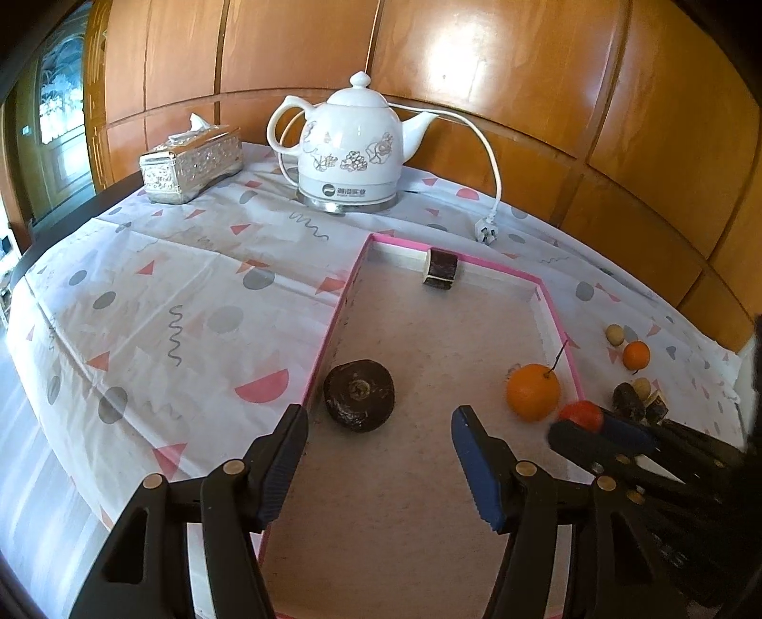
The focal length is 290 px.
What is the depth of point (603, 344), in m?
0.278
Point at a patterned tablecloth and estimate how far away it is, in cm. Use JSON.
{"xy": [167, 286], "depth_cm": 23.1}
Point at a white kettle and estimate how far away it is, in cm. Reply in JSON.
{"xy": [353, 148], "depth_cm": 30.5}
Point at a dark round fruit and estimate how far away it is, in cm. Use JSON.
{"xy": [360, 395], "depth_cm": 15.9}
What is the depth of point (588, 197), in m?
0.372
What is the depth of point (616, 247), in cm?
39.9
